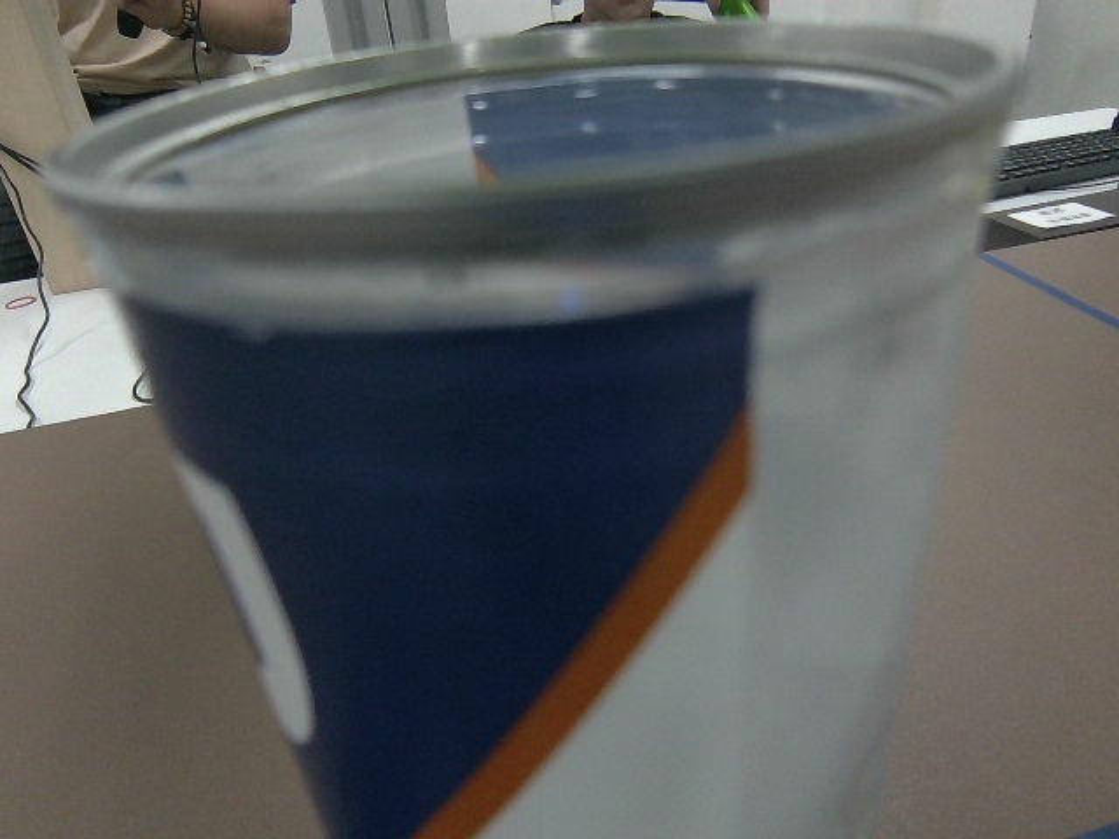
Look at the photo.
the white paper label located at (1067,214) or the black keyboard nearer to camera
the white paper label
